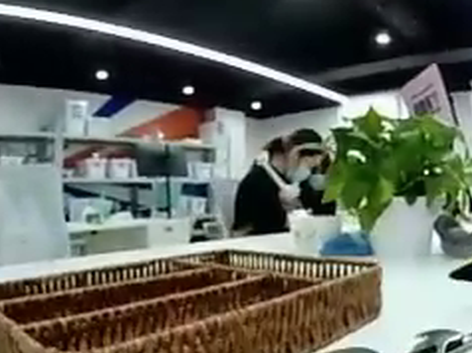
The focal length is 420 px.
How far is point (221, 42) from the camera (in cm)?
396.6
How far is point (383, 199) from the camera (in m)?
0.79
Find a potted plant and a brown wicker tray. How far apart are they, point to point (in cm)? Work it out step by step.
Potted plant: at (401, 169), depth: about 77.4 cm
Brown wicker tray: at (110, 350), depth: about 18.9 cm
Difference in the image plane: about 36.1 cm
Depth difference = 77.4 - 18.9 = 58.5 cm
Distance = sqrt(difference in the image plane^2 + depth difference^2) = sqrt(36.1^2 + 58.5^2) = 68.7 cm
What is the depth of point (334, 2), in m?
3.24
